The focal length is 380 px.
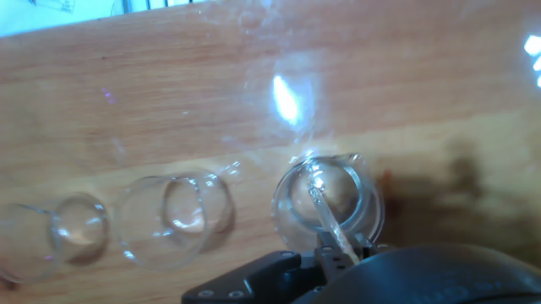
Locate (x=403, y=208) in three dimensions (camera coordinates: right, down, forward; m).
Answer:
(0.129, 0.055, 0.387)

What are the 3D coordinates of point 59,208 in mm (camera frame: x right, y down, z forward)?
(-261, 66, 464)

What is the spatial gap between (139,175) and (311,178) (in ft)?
0.673

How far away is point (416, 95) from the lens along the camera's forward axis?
1.239 feet

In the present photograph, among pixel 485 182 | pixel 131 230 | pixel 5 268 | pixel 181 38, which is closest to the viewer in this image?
pixel 485 182

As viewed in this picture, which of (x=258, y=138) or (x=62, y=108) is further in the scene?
(x=62, y=108)

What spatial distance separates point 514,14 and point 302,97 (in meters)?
0.211

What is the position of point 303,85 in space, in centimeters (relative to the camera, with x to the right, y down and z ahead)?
(2.9, -7.1, 39.8)

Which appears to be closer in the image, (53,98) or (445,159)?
(445,159)

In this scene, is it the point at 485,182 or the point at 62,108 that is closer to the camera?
the point at 485,182

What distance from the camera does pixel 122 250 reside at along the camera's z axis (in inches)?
17.75

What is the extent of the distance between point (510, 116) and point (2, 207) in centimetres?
58.7

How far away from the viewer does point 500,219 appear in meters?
0.371

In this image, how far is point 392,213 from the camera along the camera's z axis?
1.280 ft

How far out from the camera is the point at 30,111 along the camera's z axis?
462 millimetres

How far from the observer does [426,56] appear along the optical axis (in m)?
0.374

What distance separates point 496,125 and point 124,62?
395mm

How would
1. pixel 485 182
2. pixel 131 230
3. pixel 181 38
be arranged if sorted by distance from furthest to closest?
1. pixel 131 230
2. pixel 181 38
3. pixel 485 182

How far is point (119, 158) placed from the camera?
44.4 centimetres

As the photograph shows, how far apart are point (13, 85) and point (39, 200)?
143 mm

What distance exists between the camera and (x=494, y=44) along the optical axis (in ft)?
1.185

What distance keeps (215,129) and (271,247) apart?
0.468ft

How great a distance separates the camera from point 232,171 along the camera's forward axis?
419 mm
